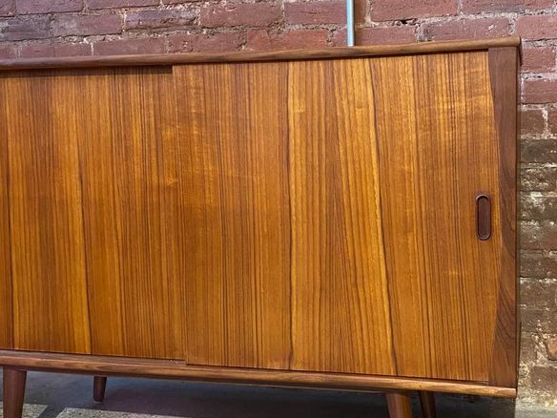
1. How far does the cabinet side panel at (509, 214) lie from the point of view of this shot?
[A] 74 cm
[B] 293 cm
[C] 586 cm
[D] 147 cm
D
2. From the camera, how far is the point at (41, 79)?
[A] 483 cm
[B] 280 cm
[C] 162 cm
C
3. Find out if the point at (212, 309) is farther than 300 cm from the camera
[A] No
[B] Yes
A
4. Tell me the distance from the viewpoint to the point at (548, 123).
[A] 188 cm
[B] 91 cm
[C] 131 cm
A
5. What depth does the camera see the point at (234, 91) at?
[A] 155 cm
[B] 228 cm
A
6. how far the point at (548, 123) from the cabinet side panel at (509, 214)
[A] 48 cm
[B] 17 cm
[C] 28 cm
A
